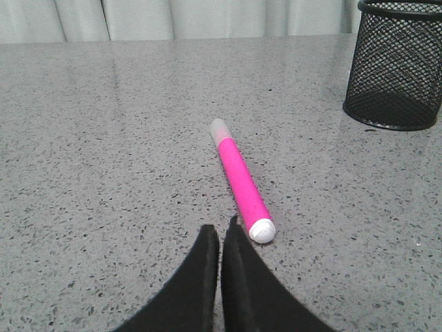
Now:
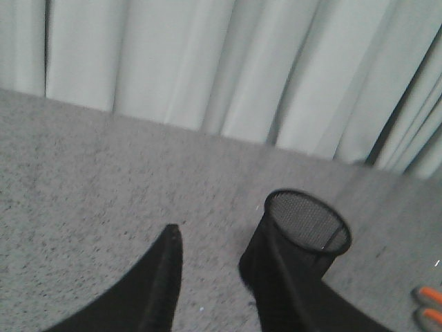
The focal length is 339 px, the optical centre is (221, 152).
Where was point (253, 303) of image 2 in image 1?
[371, 129]
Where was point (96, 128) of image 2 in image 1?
[162, 50]
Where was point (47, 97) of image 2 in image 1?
[113, 40]
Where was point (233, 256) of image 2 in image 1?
[334, 103]
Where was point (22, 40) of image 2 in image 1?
out of view
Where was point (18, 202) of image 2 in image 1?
[106, 96]
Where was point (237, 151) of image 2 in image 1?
[311, 42]
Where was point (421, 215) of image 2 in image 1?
out of view
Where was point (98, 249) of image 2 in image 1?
[189, 113]
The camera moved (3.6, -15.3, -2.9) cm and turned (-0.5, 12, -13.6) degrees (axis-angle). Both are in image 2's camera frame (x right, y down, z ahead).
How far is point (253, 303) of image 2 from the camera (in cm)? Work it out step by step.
In image 1: (371, 129)
Lens distortion: small
Corrected for the turn = (371, 129) rotated by (0.5, -12, 13.6) degrees = (294, 153)
Shift in y = 153 - 303 = -150 px
Pixels from centre = 153 - 152 = 1 px
Depth = (focal length * move down - pixels from centre * move ahead) / shift = (339 * (-15.3) - 1 * (-2.9)) / (-150) = (-5186.7 - (-2.9)) / (-150) = -5183.8 / (-150) = 34.6 cm
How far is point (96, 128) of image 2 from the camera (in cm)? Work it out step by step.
In image 1: (162, 50)
Lens distortion: small
Corrected for the turn = (162, 50) rotated by (0.5, -12, 13.6) degrees = (114, 21)
Shift in y = 21 - 128 = -107 px
Pixels from centre = 21 - 152 = -131 px
Depth = (focal length * move down - pixels from centre * move ahead) / shift = (339 * (-15.3) - (-131) * (-2.9)) / (-107) = (-5186.7 - 379.9) / (-107) = -5566.6 / (-107) = 52.0 cm
